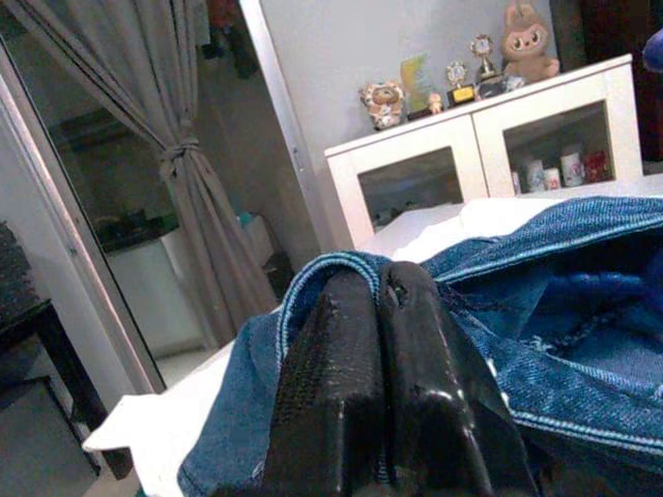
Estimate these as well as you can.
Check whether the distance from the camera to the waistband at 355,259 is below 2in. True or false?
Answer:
False
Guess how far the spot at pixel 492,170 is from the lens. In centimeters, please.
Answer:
103.3
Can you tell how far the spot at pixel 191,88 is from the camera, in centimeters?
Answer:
125.6
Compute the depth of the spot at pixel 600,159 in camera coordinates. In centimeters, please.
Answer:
104.3
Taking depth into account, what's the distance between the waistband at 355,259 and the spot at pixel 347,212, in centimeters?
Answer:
98.5
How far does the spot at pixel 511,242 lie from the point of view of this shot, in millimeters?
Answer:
112
